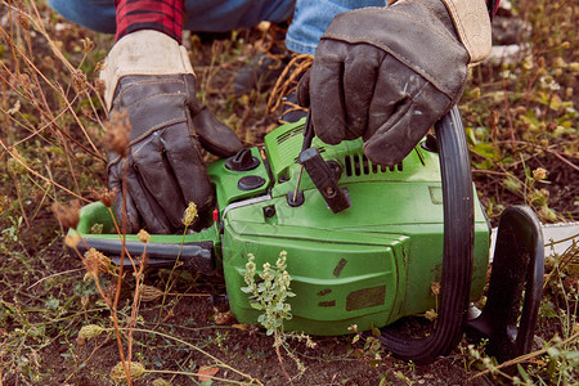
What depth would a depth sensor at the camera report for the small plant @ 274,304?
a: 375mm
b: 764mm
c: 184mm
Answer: b
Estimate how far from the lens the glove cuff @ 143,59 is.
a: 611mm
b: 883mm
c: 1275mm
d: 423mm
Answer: b
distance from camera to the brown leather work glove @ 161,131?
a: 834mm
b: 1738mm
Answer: a
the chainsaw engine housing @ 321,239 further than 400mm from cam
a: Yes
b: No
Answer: a
